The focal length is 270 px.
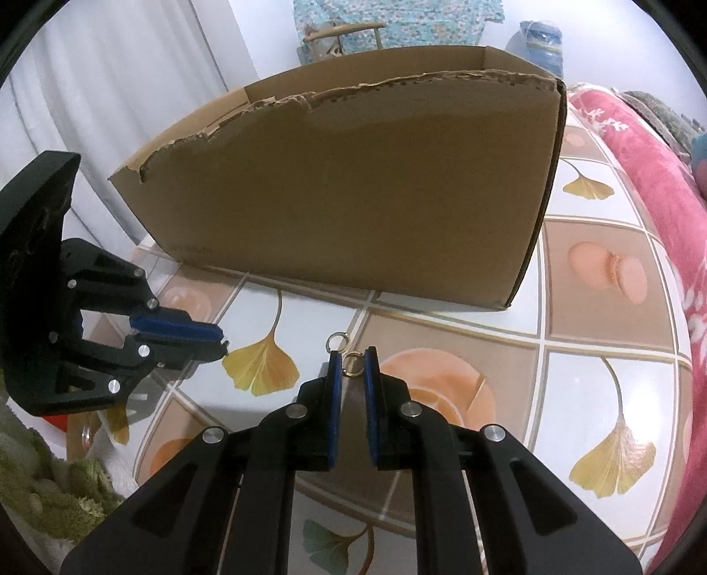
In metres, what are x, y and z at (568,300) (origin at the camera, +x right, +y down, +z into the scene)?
(0.121, 0.004, 0.114)

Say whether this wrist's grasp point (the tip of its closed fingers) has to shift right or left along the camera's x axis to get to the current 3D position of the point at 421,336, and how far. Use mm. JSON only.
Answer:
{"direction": "right", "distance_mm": 35}

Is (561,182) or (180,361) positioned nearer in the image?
(180,361)

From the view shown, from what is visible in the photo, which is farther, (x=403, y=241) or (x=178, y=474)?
(x=403, y=241)

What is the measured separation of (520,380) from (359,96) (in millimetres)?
132

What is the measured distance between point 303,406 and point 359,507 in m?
0.06

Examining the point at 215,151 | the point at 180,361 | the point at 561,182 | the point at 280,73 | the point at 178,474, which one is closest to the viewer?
the point at 178,474

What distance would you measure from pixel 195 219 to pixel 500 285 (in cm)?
18.4

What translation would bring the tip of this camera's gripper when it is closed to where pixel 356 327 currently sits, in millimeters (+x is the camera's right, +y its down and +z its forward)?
(2, -17, 16)

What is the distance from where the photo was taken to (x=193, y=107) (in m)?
1.05

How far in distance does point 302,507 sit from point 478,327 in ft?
0.40

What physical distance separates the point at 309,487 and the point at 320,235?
0.392 feet

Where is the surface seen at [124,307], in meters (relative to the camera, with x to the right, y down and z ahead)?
(-0.141, 0.009, 0.127)

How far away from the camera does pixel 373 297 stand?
15.4 centimetres

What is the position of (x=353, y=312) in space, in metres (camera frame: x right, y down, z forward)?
(0.002, 0.011, 0.151)

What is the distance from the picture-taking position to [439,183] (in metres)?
0.08

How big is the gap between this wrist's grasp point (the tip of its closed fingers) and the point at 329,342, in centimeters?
2.1

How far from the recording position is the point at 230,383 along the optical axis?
14.0 cm

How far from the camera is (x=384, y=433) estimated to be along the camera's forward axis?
0.237 feet

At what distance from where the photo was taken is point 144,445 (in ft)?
0.40

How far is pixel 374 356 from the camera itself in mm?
114

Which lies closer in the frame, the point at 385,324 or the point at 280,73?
the point at 385,324

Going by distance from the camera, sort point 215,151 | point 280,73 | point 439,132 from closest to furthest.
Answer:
point 439,132 → point 215,151 → point 280,73

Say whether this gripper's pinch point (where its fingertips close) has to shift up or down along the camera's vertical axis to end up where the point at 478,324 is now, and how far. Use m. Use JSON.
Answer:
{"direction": "up", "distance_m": 0.020}

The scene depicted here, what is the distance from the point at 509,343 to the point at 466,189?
0.08 meters

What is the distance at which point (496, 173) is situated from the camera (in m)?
0.07

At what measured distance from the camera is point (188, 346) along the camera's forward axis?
0.14 m
